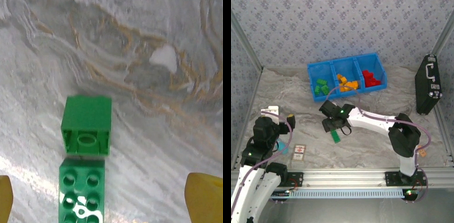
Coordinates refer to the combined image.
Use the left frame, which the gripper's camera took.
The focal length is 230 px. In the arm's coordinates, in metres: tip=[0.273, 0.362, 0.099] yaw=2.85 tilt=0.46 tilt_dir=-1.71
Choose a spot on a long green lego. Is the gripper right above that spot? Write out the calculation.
Long green lego: pixel (83, 202)
Where the gripper would land: (105, 151)
Gap right in the image ≈ -0.016 m
Gap up in the image ≈ -0.034 m
Image right, in the arm's axes = (cos(yaw), sin(yaw)) = (cos(2.85), sin(2.85)) = (-0.958, 0.287)
Image up, in the arm's axes = (-sin(yaw), cos(yaw)) = (-0.287, -0.958)
Move = gap right × image right + gap up × image up = -0.016 × (-0.958, 0.287) + (-0.034) × (-0.287, -0.958) = (0.025, 0.028) m
Goal = tip + move = (0.273, 0.362) + (0.025, 0.028) = (0.298, 0.390) m
Distance to move = √(0.025² + 0.028²) = 0.038 m
Lined up (within 0.02 m)? 0.038 ≥ 0.02, so no
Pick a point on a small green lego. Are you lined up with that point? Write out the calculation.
Small green lego: pixel (86, 125)
Where the gripper would land: (105, 151)
Gap right in the image ≈ -0.010 m
Gap up in the image ≈ 0.021 m
Image right, in the arm's axes = (cos(yaw), sin(yaw)) = (cos(2.85), sin(2.85)) = (-0.958, 0.287)
Image up, in the arm's axes = (-sin(yaw), cos(yaw)) = (-0.287, -0.958)
Move = gap right × image right + gap up × image up = -0.010 × (-0.958, 0.287) + 0.021 × (-0.287, -0.958) = (0.004, -0.023) m
Goal = tip + move = (0.273, 0.362) + (0.004, -0.023) = (0.277, 0.339) m
Distance to move = √(0.004² + (-0.023)²) = 0.023 m
Lined up (within 0.02 m)? 0.023 ≥ 0.02, so no
